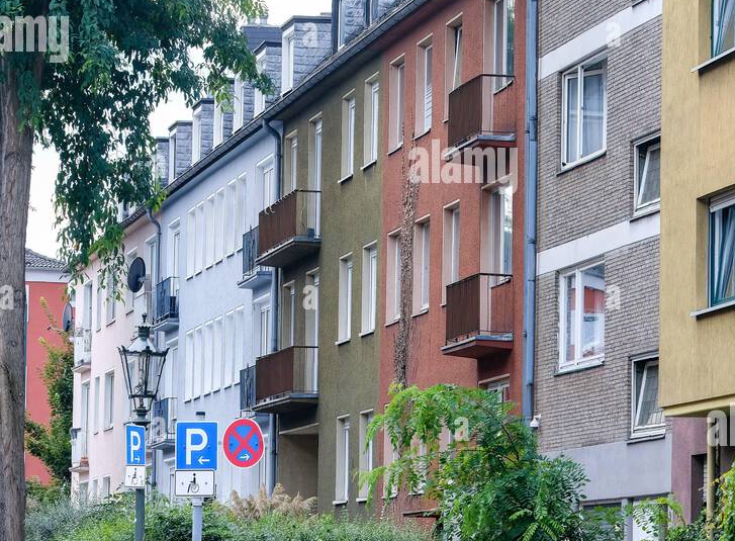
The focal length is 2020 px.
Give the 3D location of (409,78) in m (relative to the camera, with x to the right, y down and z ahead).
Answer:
(0.88, -3.97, 41.69)

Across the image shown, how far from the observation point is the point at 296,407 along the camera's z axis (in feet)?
159

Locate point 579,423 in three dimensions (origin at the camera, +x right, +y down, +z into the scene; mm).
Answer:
(3302, 2376, 31363)

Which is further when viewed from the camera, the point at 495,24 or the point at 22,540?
the point at 495,24

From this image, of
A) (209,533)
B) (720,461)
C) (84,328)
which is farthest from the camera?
(84,328)

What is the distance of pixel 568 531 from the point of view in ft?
85.7

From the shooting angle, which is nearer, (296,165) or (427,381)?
(427,381)

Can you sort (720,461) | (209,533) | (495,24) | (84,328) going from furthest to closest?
1. (84,328)
2. (495,24)
3. (209,533)
4. (720,461)

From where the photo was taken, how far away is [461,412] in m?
27.1

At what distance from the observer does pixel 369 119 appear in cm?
4444

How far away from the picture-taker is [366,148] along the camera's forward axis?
44337 millimetres

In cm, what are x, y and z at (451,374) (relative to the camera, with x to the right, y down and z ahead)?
(157, 195, 3785)

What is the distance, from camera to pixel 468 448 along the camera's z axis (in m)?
27.3

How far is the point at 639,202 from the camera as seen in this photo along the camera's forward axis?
29826 millimetres

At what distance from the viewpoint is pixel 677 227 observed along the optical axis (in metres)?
25.2

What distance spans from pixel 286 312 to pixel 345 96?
689 centimetres

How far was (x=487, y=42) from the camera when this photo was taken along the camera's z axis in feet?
122

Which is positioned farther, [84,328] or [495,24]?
[84,328]

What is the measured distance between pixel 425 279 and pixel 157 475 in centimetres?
2712

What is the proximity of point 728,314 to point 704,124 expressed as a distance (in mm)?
2504

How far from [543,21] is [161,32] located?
686cm

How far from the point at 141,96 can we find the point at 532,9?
7.22 metres

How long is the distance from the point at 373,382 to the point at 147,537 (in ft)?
43.0
